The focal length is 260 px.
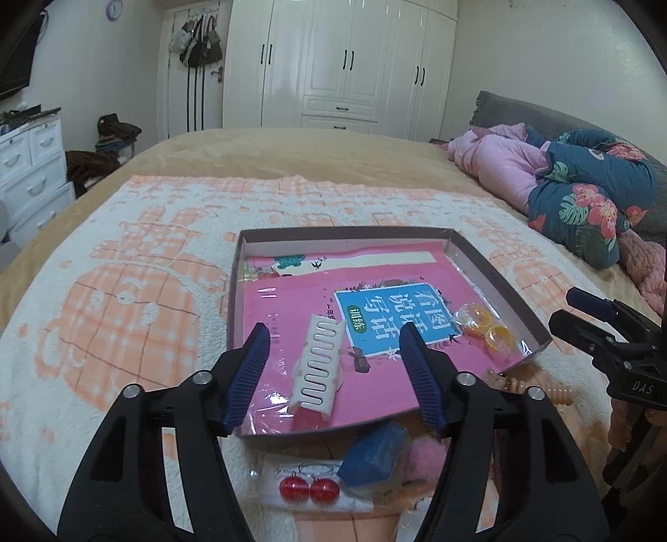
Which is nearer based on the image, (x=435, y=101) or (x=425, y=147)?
(x=425, y=147)

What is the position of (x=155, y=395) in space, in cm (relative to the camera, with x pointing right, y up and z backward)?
(-5.9, -4.3, -6.2)

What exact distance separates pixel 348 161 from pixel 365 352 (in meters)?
0.699

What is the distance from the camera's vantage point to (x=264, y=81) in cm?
192.2

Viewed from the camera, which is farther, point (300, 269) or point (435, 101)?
point (435, 101)

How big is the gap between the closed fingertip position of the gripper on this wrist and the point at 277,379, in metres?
0.087

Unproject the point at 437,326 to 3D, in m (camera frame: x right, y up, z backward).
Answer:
(0.109, -0.063, -0.247)

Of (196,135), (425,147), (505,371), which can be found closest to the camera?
(505,371)

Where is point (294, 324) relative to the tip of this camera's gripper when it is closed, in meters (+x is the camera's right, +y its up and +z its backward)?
(-0.035, -0.019, -0.099)

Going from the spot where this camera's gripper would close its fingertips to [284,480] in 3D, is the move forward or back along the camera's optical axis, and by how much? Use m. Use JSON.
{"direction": "back", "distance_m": 0.024}

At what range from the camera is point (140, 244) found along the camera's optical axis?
28.9cm

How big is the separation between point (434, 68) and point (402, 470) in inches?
124.18

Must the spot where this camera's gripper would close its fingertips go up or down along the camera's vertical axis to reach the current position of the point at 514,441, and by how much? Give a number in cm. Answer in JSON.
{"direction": "down", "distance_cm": 1.9}

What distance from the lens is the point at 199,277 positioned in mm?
259

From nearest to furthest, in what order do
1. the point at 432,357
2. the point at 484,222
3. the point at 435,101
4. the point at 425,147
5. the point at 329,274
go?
the point at 432,357 → the point at 329,274 → the point at 484,222 → the point at 425,147 → the point at 435,101

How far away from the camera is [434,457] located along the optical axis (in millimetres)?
114

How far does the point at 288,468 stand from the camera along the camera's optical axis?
0.125m

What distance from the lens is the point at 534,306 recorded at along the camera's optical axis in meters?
0.282

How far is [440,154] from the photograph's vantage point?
1336mm

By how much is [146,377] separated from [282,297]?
0.511ft

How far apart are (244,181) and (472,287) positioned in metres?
0.474

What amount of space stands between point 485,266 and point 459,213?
26.8cm

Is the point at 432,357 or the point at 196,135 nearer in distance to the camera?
the point at 432,357

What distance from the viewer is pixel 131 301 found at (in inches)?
8.31

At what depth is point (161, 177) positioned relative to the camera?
505 millimetres

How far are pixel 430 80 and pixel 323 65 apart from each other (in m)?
1.181

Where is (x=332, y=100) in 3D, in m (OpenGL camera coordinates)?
(-0.005, 1.631, -2.169)
